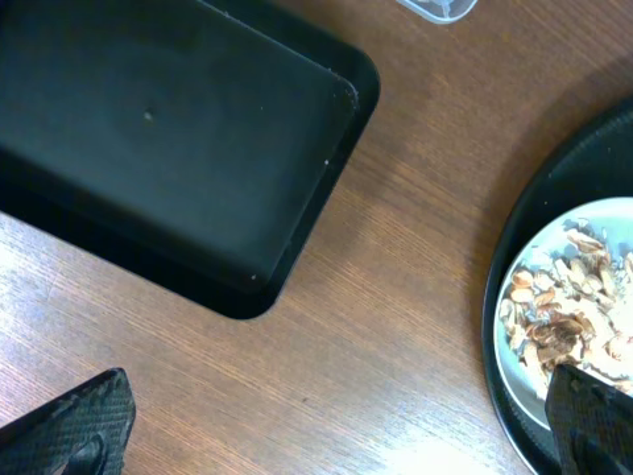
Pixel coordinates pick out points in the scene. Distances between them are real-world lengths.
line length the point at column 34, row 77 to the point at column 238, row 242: 18 centimeters
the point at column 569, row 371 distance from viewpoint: 8 centimeters
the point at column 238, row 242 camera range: 32 centimeters
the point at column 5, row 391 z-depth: 33 centimeters
